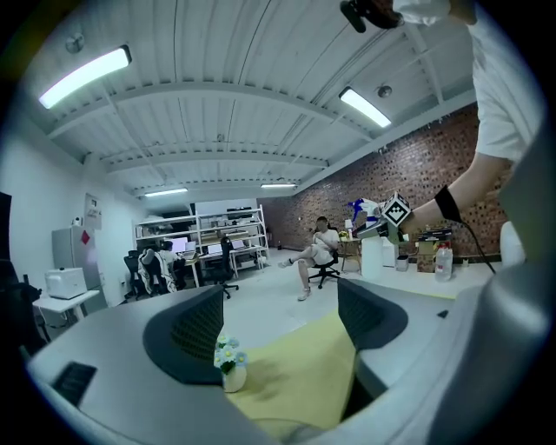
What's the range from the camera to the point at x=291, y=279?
About 271 centimetres
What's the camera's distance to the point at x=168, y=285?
About 164 centimetres
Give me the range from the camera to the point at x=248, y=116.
About 172 centimetres
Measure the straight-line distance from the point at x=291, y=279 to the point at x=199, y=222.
About 307 centimetres
